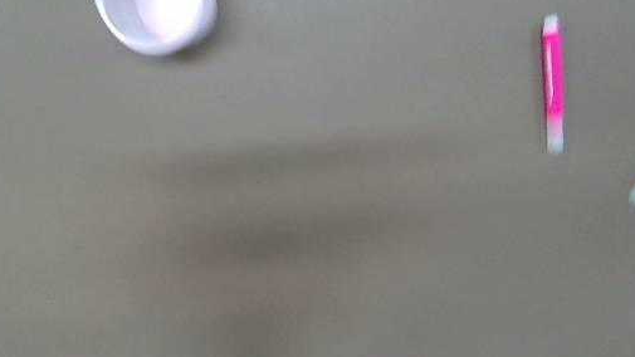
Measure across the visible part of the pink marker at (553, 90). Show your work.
True size ~ 14.5 cm
Edge pixels: (550, 15), (556, 153)
Size in pixels = sqrt((556 - 550)**2 + (153 - 15)**2) = 138 px
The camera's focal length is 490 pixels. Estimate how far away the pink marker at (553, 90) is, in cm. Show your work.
Distance = focal length * true size / size in pixels = 490 * 14.5 / 138 = 51.5 cm
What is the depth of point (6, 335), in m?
0.632
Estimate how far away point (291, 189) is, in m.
0.552
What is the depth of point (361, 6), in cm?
48.5
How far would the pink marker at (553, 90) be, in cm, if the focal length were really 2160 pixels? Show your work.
Distance = focal length * true size / size in pixels = 2160 * 14.5 / 138 = 227.0 cm
